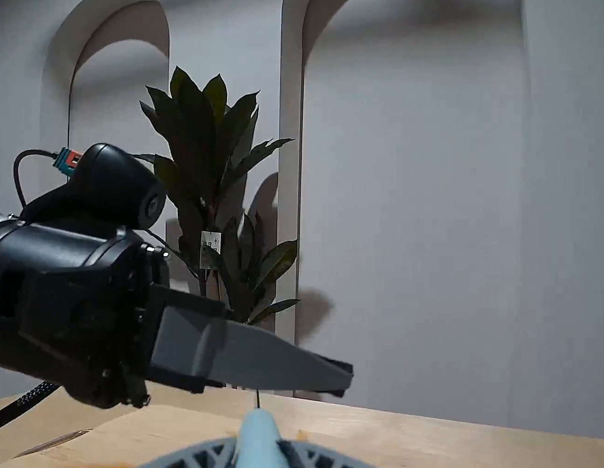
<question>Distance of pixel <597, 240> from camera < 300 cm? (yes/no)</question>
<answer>yes</answer>
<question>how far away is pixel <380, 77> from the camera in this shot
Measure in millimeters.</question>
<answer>1726 mm</answer>
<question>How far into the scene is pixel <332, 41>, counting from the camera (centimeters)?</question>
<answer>181.2 cm</answer>
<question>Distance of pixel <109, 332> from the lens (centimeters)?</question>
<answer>17.6 cm</answer>
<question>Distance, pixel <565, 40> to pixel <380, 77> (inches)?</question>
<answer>24.6 in</answer>
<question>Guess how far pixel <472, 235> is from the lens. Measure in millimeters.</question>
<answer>1560 mm</answer>
